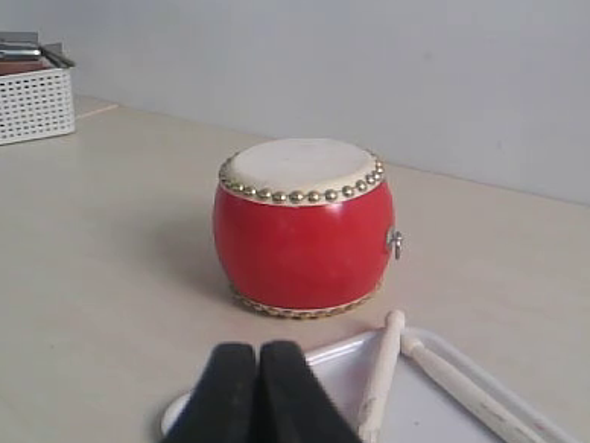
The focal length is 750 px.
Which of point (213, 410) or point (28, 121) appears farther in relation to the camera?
point (28, 121)

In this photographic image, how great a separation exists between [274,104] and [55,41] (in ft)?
1.564

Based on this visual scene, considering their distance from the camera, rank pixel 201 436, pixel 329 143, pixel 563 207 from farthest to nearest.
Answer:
pixel 563 207 > pixel 329 143 > pixel 201 436

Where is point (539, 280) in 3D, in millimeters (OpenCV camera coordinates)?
(188, 45, 599)

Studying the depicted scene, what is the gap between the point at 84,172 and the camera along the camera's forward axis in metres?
0.873

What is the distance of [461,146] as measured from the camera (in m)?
0.783

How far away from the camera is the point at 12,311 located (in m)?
0.588

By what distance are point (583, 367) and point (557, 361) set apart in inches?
0.61

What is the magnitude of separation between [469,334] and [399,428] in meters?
0.117

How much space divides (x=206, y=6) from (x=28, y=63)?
0.904 ft

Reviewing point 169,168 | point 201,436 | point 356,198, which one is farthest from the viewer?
point 169,168

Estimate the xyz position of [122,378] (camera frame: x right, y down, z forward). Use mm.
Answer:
(-116, 105, 502)

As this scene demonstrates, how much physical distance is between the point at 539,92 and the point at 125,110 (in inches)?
24.63

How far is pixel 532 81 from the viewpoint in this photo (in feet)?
2.317

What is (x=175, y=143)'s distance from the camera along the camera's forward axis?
956 millimetres

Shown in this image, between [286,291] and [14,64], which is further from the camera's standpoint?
[14,64]

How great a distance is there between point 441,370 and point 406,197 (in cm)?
30.6

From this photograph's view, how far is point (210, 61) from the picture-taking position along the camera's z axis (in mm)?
977

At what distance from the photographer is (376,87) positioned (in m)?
0.821

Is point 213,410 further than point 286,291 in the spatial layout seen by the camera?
No

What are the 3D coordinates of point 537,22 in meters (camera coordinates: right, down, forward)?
(0.216, -0.179, 0.683)

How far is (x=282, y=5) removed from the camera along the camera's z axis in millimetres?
863

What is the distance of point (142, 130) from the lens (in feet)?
3.341
